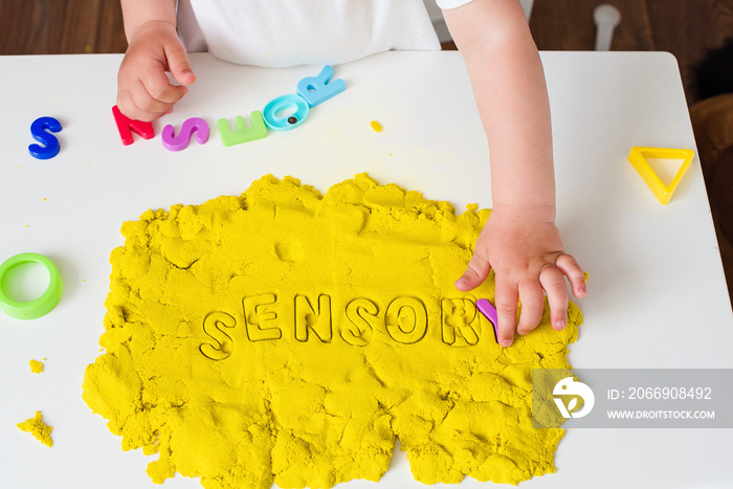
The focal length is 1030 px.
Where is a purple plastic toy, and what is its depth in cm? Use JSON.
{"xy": [185, 134], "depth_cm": 90.6}
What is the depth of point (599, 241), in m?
0.874
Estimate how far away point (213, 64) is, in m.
0.954
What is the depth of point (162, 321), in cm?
82.9
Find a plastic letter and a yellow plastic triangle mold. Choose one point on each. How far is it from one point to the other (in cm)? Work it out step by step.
Plastic letter: at (242, 130), depth ≈ 91.2 cm
Yellow plastic triangle mold: at (652, 176), depth ≈ 88.6 cm
Difference across the image ≈ 35.9 cm
Depth difference = 91.2 - 88.6 = 2.6 cm
Straight-line distance = √(difference across the image² + depth difference²) = √(35.9² + 2.6²) = 36.0 cm
